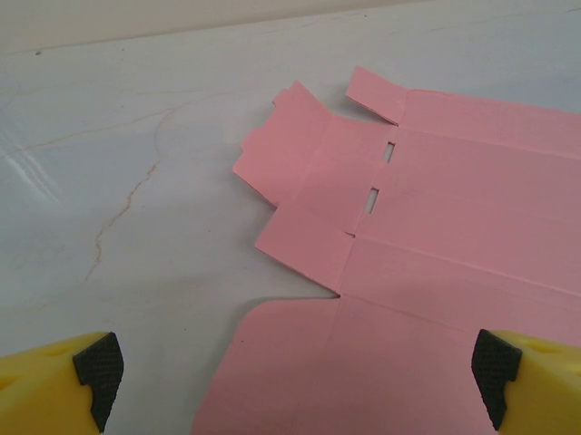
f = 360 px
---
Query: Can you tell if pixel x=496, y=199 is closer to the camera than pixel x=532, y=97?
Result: Yes.
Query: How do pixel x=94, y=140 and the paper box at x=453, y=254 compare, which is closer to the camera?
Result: The paper box at x=453, y=254.
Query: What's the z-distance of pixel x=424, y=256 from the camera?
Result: 7.3 inches.
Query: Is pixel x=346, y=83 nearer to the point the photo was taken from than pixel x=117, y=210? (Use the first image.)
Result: No.
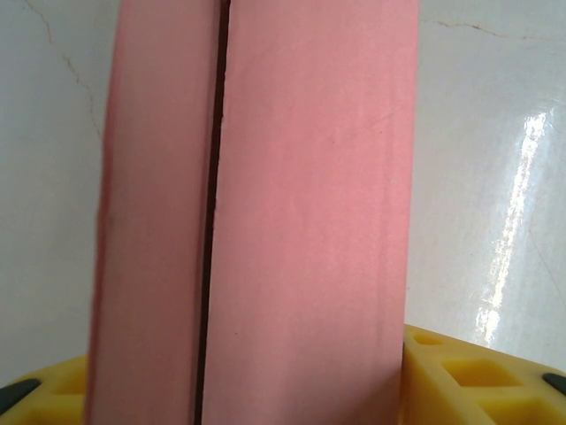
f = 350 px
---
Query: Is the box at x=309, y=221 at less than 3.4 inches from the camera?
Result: Yes.
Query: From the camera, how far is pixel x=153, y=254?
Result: 2.1 inches.
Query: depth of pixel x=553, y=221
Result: 6.4 inches.
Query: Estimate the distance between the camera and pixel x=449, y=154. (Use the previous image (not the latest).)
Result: 9.2 inches.
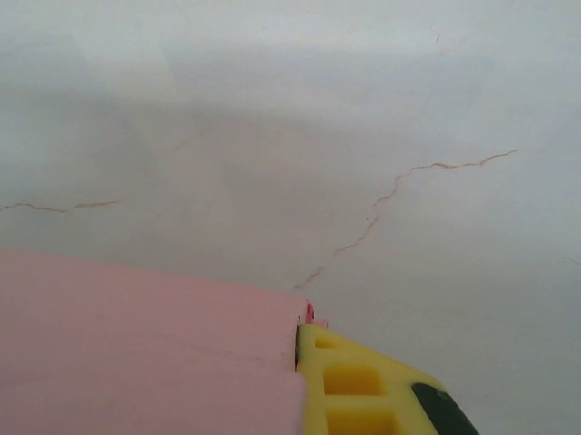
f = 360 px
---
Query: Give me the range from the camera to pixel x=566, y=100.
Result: 8.6 inches.
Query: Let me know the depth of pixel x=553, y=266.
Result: 6.9 inches.
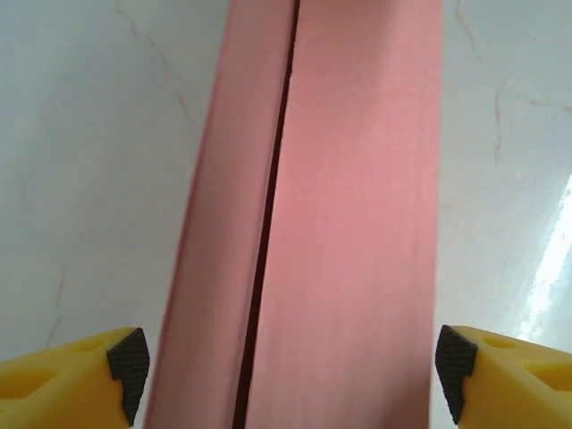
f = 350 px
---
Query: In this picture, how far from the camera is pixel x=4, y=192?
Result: 8.7 inches.
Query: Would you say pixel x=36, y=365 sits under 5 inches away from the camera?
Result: Yes.
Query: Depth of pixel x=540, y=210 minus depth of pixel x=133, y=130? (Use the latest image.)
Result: -1.3 inches.
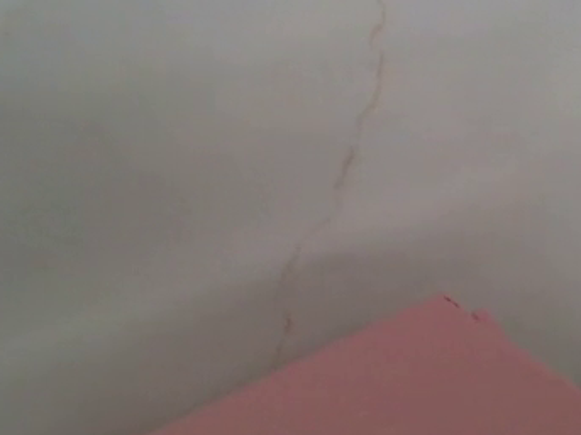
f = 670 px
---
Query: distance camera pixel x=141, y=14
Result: 9.3 inches.
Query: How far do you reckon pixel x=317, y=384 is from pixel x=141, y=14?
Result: 5.5 inches.
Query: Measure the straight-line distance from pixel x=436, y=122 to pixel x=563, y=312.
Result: 3.5 inches.
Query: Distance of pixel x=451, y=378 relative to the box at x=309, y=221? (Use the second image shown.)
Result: 1.5 inches.
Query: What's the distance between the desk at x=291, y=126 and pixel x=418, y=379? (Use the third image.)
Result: 7.2 inches.
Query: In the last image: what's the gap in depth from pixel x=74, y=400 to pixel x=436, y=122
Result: 2.3 inches.
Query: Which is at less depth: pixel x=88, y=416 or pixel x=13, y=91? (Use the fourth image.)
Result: Pixel x=88, y=416.
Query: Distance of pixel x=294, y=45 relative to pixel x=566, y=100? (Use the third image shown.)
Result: 7.0 inches.
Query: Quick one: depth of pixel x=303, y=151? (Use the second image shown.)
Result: 2.4 inches.
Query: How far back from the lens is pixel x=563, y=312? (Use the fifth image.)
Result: 9.6 inches.
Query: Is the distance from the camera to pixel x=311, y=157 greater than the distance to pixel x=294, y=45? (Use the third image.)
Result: No.
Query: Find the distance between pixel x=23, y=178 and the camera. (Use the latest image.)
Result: 8.3 inches.
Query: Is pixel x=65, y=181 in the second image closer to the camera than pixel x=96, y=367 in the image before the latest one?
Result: No.
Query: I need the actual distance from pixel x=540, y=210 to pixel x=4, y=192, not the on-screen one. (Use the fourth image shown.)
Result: 12.3 inches.
